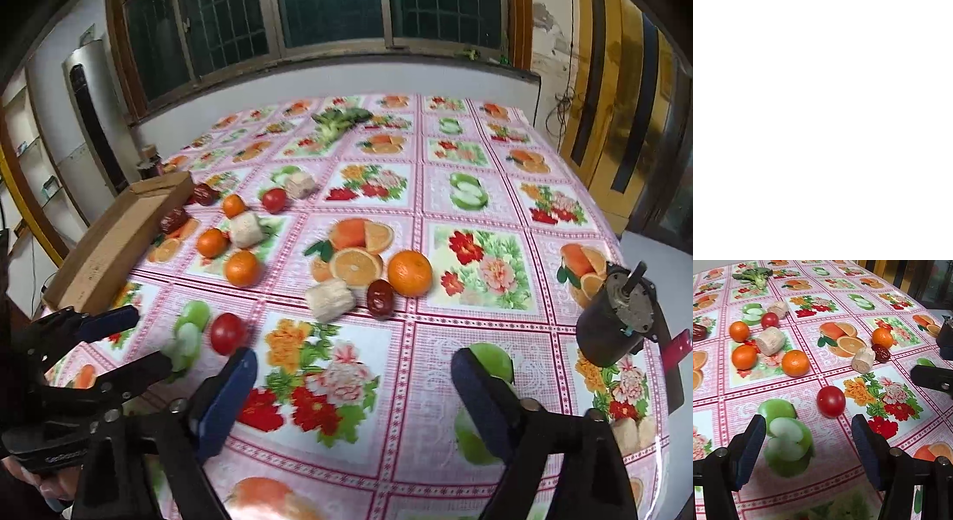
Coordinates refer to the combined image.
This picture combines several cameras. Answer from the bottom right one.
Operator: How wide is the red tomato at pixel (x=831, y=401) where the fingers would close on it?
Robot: ~2.9 centimeters.
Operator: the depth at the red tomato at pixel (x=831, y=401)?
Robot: ~16.5 centimeters.
